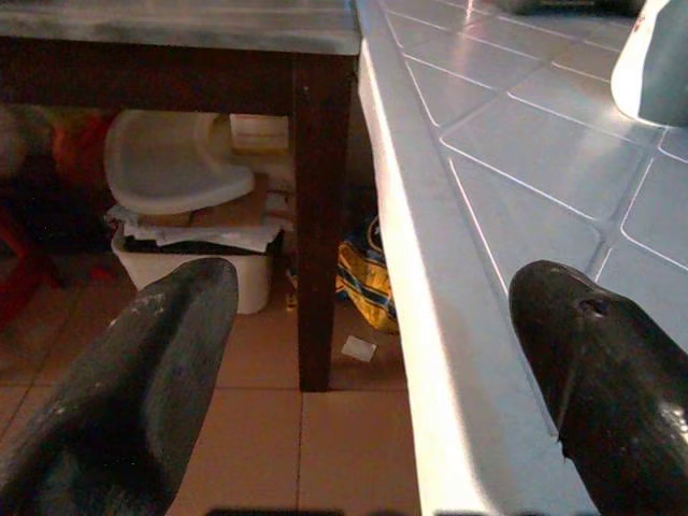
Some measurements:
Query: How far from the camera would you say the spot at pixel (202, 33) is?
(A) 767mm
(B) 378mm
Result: B
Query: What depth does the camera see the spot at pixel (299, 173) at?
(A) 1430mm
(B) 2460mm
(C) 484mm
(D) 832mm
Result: C
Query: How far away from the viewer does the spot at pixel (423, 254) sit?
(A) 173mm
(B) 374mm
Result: A
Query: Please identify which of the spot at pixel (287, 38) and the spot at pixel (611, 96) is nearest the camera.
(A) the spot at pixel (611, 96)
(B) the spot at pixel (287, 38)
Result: A
